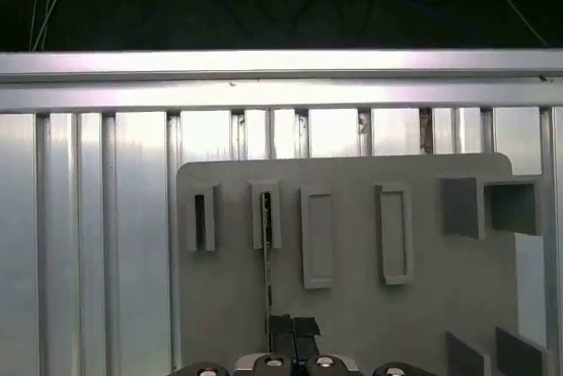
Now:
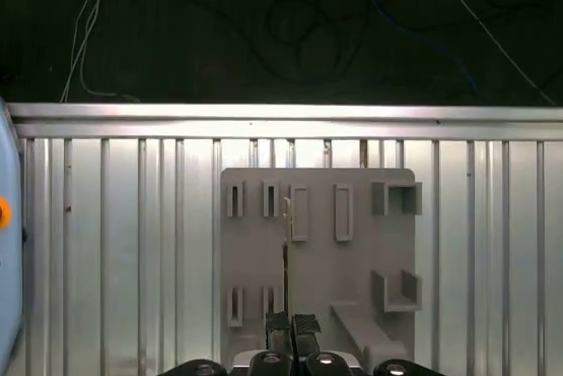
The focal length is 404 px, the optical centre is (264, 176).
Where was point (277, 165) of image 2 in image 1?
[279, 154]
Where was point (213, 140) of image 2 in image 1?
[167, 114]
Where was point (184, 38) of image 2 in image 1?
[161, 17]
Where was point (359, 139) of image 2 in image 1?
[418, 107]
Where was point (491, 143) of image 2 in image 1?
out of view
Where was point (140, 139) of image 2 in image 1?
[39, 114]
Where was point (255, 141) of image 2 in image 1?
[240, 115]
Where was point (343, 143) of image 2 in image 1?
[391, 114]
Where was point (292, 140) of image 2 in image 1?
[304, 111]
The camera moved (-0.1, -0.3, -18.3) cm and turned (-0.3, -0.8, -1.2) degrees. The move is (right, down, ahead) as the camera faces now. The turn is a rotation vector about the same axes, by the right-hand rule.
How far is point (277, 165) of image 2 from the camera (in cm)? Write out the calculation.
In image 1: (279, 154)
Lens distortion: small
Corrected for the turn = (279, 154) rotated by (0.3, 0.8, 1.2) degrees = (285, 152)
Parallax in y = 152 - 165 = -13 px
Pixels from centre = 152 - 176 = -24 px
Depth = (focal length * move down - pixels from centre * move ahead) / parallax = (404 * (-0.3) - (-24) * (-18.3)) / (-13) = (-121.2 - 439.2) / (-13) = -560.4 / (-13) = 43.1 cm
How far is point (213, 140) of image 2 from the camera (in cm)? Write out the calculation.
In image 1: (167, 114)
Lens distortion: small
Corrected for the turn = (167, 114) rotated by (0.3, 0.8, 1.2) degrees = (174, 110)
Parallax in x = 174 - 213 = -39 px
Pixels from centre = 174 - 264 = -90 px
Depth = (focal length * move right - pixels from centre * move ahead) / parallax = (404 * (-0.1) - (-90) * (-18.3)) / (-39) = (-40.4 - 1647) / (-39) = -1687.4 / (-39) = 43.3 cm
